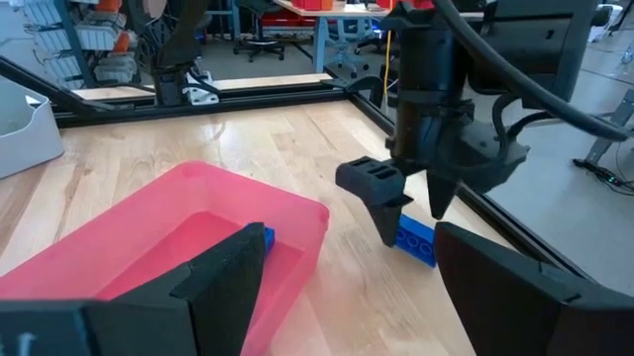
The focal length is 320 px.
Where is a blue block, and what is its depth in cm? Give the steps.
Pixel: (414, 235)
Opposite edges: (411, 253), (425, 226)
Size in pixels = √((425 - 411)² + (253 - 226)²) = 30 px
Real size ≈ 3.3 cm
Depth = focal length · real size / size in pixels = 320 · 3.3 / 30 = 35.2 cm
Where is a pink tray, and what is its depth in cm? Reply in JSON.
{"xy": [201, 202], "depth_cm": 38.3}
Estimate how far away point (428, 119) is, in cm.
26.8
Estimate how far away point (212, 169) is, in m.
0.356
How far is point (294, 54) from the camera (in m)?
3.952
